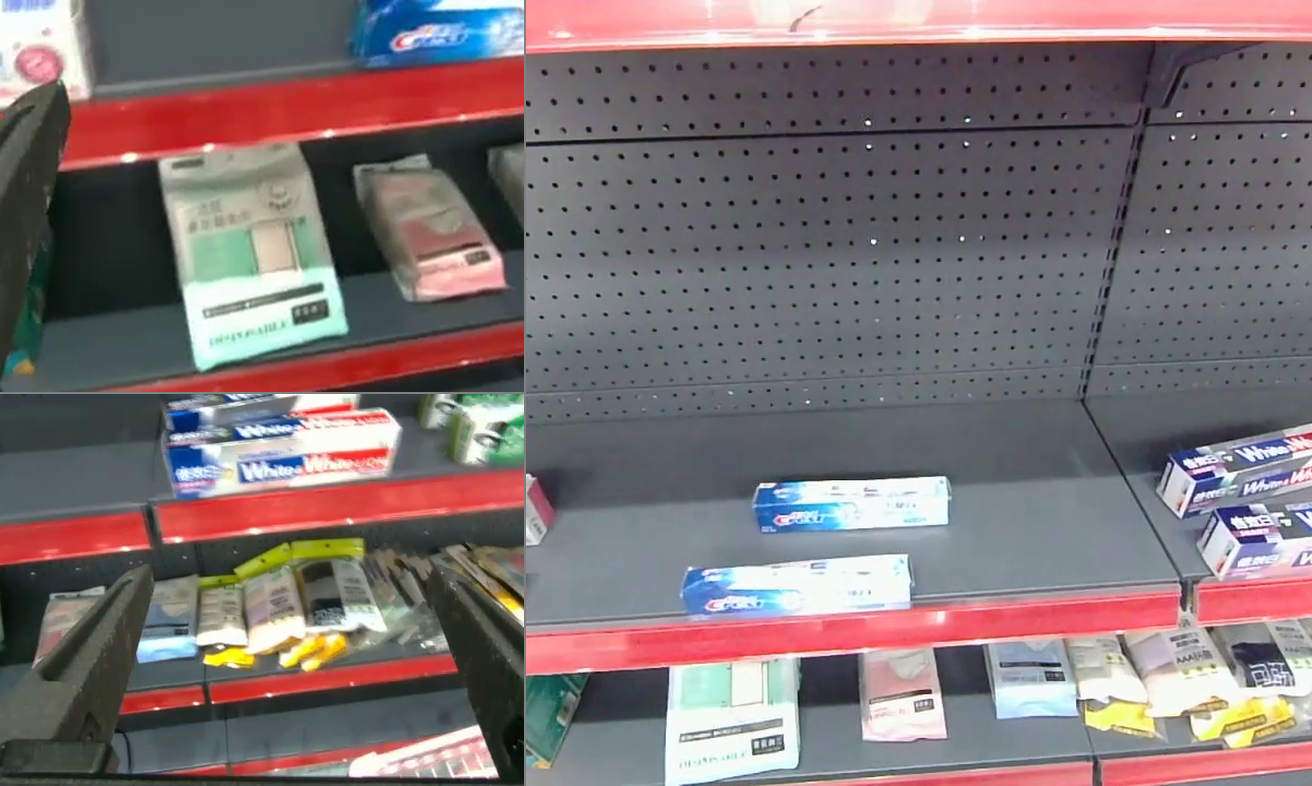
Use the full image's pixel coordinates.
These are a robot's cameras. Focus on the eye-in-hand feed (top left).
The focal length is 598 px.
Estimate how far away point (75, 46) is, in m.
0.343
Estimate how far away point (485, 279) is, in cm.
69.2
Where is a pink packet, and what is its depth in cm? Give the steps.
Location: (429, 230)
Endpoints: (382, 249), (472, 208)
Size in pixels = √((472 - 382)² + (249 - 208)²) = 99 px
Real size ≈ 12.5 cm
Depth = focal length × real size / size in pixels = 598 × 12.5 / 99 = 75.5 cm
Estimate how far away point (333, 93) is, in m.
0.381
